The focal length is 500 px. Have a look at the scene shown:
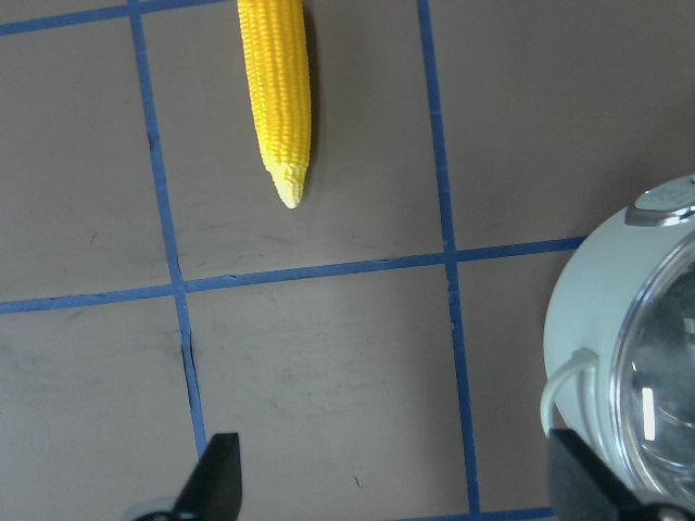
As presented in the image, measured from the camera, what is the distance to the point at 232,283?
1.439 ft

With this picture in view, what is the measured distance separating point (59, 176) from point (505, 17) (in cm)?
39.9

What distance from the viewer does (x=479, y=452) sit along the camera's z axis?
44.4cm

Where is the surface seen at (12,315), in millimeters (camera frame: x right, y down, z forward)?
(-305, 50, 450)

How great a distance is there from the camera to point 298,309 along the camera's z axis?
1.438ft

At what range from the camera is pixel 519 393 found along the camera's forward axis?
437 millimetres

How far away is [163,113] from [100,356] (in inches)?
8.77

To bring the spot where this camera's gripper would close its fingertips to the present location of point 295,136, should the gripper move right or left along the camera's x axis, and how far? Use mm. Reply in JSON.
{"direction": "left", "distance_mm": 55}

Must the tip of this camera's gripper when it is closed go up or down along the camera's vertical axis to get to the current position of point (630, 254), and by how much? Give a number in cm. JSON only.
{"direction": "up", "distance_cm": 6.2}

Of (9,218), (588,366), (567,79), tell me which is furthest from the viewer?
(9,218)

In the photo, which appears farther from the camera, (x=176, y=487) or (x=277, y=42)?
(x=176, y=487)

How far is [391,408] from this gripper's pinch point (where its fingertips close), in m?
0.293

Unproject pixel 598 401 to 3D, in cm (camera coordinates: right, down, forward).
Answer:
(15.0, 8.6, 30.5)

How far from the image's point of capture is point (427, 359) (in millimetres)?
437

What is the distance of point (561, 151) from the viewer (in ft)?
1.359

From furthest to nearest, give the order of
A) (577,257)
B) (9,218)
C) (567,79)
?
(9,218) → (567,79) → (577,257)

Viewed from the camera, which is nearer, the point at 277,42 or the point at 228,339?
the point at 277,42

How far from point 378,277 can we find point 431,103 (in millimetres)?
152

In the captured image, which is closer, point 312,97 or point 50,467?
point 312,97

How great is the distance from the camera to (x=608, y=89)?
0.408 meters

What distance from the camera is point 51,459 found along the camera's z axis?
18.21 inches

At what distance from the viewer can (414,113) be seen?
41.7 cm

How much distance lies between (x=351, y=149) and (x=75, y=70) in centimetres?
24.4

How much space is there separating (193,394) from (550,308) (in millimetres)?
311

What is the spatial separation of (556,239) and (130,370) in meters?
0.389

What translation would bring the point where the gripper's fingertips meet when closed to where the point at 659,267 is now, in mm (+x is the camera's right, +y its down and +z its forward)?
(168, -54, 133)

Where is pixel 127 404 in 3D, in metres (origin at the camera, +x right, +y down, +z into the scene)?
(-0.203, 0.131, 0.454)
